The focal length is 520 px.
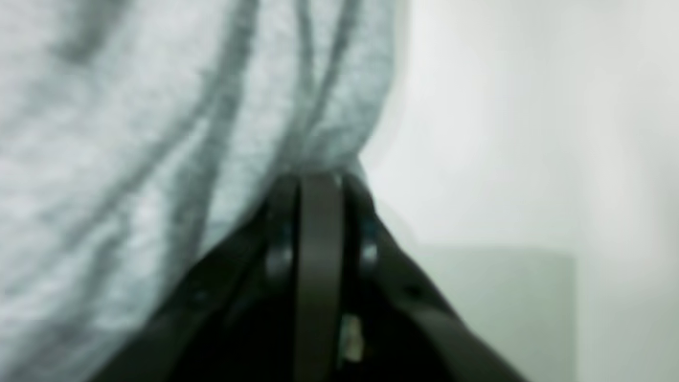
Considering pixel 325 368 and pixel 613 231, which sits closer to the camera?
pixel 325 368

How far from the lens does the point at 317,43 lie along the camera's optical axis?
0.16 meters

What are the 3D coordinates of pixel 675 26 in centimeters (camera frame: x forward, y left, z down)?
(19.2, -11.8, -5.7)

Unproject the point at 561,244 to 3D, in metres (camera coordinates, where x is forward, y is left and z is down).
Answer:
(0.172, -0.072, 0.018)

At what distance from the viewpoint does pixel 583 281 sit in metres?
0.17

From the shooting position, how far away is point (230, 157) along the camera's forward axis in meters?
0.15

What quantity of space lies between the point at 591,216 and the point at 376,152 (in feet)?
0.25

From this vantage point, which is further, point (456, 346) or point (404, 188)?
point (404, 188)

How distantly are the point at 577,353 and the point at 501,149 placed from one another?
0.07m

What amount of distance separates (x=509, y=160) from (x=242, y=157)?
0.09 metres

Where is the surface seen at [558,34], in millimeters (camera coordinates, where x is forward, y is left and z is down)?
(185, -74, -52)

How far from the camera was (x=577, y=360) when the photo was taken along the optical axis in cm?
16.6

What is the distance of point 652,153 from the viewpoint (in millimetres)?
183

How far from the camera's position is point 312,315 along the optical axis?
0.10 meters

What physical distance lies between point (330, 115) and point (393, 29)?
37 millimetres

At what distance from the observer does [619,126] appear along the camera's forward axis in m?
0.18

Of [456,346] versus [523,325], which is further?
[523,325]

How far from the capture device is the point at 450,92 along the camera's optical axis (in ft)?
0.58

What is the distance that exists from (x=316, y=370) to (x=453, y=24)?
128 mm

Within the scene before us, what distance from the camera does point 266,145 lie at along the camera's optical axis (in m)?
0.15
